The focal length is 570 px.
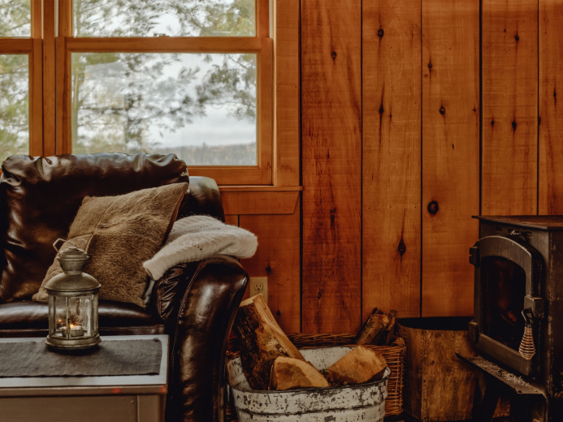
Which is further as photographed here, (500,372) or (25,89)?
(25,89)

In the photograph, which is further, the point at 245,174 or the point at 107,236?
the point at 245,174

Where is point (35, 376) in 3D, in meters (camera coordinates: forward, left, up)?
(1.08, 0.47, -0.31)

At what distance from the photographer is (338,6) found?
2.56m

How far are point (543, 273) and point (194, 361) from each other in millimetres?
1092

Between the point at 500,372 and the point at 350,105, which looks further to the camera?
the point at 350,105

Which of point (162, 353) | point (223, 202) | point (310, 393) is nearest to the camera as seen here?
point (162, 353)

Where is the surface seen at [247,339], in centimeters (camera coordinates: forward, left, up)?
(193, 12, -43)

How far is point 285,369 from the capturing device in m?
1.76

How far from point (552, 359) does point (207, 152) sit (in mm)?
1665

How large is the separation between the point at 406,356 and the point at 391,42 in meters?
1.38

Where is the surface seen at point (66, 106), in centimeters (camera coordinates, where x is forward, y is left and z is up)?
(260, 98, 47)

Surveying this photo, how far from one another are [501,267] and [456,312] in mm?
589

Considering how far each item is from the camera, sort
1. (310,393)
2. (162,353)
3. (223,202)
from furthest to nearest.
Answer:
1. (223,202)
2. (310,393)
3. (162,353)

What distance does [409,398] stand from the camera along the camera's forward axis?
2319mm

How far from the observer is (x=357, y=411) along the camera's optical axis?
179cm

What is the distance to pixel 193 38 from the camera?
8.60 ft

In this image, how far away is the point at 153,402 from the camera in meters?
1.05

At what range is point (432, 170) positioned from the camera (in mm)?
2604

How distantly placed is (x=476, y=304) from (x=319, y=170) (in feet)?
2.93

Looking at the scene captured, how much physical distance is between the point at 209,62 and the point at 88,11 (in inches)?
23.7

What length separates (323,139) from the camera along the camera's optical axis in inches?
101

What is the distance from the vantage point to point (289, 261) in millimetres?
2574
